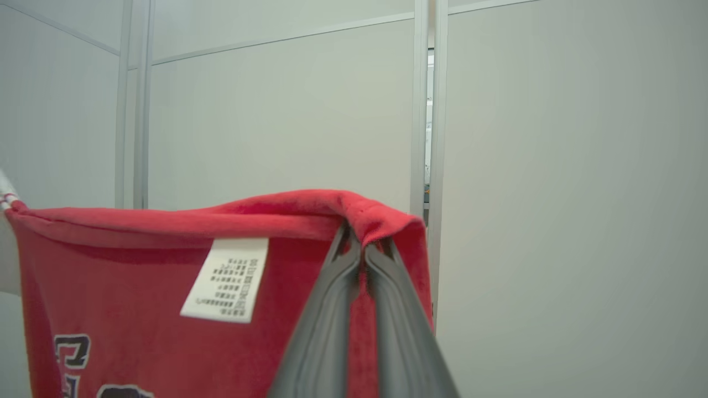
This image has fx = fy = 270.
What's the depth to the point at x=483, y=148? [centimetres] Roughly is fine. roughly 69 centimetres
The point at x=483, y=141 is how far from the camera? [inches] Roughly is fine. roughly 27 inches
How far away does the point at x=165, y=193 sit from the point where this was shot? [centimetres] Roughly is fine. roughly 97 centimetres
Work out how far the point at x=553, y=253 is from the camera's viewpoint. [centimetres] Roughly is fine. roughly 63 centimetres
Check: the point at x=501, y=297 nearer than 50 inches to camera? yes
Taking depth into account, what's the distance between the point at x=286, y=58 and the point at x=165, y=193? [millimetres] roughly 638 millimetres
